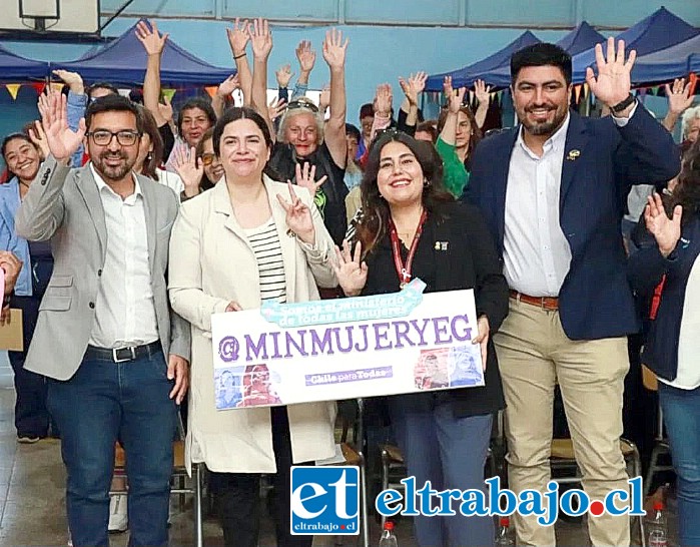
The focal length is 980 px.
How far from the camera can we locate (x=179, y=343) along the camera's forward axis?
9.55 feet

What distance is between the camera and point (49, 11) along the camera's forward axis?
9062 mm

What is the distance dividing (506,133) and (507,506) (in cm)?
117

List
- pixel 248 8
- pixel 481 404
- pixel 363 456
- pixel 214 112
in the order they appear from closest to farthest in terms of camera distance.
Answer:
pixel 481 404 < pixel 363 456 < pixel 214 112 < pixel 248 8

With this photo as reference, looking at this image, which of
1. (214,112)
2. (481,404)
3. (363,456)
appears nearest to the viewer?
(481,404)

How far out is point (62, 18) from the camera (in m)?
9.29

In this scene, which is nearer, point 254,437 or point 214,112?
point 254,437

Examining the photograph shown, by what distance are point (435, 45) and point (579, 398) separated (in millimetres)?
8051

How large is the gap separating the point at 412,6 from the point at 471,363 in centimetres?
828

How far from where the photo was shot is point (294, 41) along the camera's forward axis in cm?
1028

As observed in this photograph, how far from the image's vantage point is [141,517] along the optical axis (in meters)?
2.96

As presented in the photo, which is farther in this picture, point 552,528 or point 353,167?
point 353,167

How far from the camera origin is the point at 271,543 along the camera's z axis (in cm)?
364

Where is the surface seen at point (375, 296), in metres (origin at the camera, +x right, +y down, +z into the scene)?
(0.07, 0.06, 2.77)

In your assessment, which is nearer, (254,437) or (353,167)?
(254,437)

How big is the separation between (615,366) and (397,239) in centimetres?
76

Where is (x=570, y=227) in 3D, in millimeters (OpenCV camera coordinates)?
(641, -133, 2844)

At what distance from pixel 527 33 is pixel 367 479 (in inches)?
283

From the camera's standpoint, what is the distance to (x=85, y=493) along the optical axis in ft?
9.45

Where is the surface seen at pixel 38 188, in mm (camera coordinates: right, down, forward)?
(-847, -230, 2656)

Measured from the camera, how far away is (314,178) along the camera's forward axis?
3.77m

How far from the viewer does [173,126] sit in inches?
205

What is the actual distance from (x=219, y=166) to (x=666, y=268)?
159 centimetres
